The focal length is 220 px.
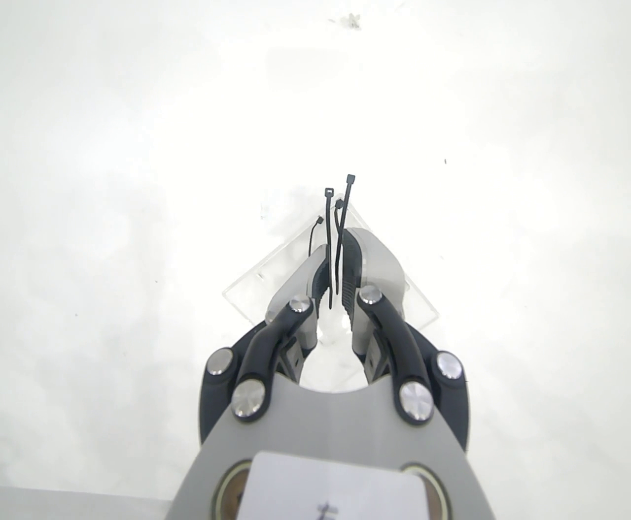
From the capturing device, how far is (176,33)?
13.9 cm

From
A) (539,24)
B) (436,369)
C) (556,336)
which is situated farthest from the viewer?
(556,336)

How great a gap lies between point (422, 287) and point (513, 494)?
22.1 centimetres

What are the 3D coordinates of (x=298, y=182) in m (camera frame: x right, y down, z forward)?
(-0.025, -0.043, 0.154)

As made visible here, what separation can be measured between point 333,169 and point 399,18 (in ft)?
0.32

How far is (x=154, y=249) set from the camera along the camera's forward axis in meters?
0.17

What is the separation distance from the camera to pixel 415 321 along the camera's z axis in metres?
0.17

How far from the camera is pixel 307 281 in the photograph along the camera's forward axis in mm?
102

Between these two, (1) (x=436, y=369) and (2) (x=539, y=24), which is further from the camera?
(2) (x=539, y=24)

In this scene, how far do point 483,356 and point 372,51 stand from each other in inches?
9.14

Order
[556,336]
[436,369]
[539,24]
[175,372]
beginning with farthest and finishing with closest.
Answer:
[175,372], [556,336], [539,24], [436,369]

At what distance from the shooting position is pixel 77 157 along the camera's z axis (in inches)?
6.17

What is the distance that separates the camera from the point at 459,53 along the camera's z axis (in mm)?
136

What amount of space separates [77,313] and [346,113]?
0.867 feet

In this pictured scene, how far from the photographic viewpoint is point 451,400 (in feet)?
0.20

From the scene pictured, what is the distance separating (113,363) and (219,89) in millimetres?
238

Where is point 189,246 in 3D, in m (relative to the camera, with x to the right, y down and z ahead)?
(-0.110, 0.003, 0.166)

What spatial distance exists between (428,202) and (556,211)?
0.285ft

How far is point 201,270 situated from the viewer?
0.17 m

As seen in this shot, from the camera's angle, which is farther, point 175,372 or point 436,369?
point 175,372

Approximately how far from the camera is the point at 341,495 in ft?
0.14

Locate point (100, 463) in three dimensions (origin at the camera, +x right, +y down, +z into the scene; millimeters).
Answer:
(-228, 214, 210)

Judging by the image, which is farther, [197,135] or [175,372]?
[175,372]
